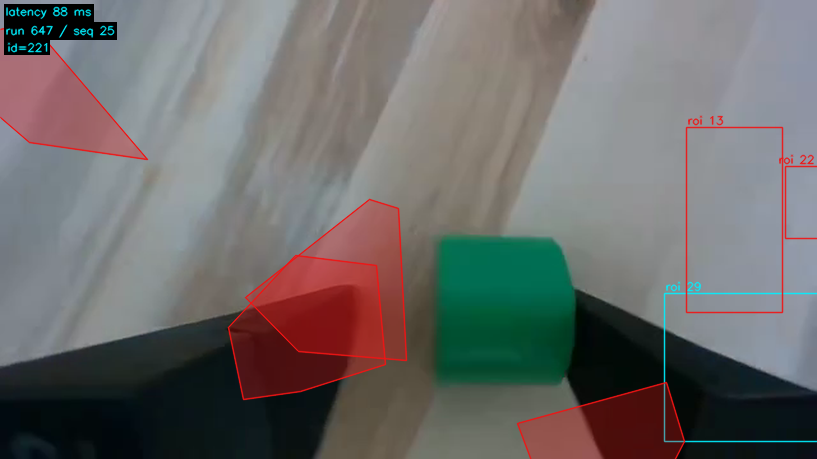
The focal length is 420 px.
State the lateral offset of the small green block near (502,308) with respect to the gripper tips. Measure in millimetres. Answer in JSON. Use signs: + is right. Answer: {"right_mm": 9}
